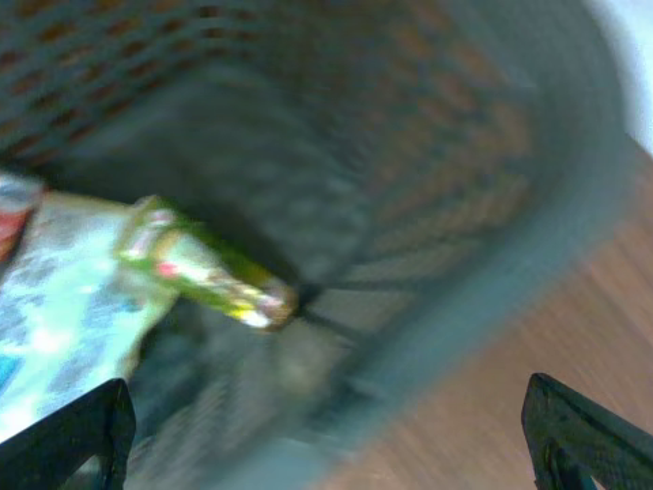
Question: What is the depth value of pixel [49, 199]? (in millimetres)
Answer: Roughly 350 millimetres from the viewpoint.

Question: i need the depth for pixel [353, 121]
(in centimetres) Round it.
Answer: I'd say 33 centimetres.

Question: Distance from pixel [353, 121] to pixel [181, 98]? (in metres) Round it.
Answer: Estimated: 0.16 metres.

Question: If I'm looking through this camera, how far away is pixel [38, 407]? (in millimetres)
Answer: 279 millimetres.

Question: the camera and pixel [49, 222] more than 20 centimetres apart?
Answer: yes

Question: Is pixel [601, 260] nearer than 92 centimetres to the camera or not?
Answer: yes

